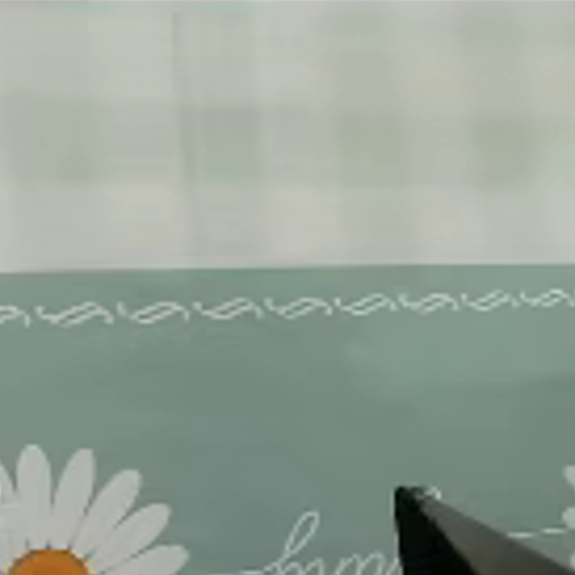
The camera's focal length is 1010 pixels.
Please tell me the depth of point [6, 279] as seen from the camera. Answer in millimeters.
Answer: 401 mm.
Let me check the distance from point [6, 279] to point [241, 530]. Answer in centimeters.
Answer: 14.2 cm.
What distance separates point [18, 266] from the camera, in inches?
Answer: 15.9 in.
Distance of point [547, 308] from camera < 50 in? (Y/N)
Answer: Y.
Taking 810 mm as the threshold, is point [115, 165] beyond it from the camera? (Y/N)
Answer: N.
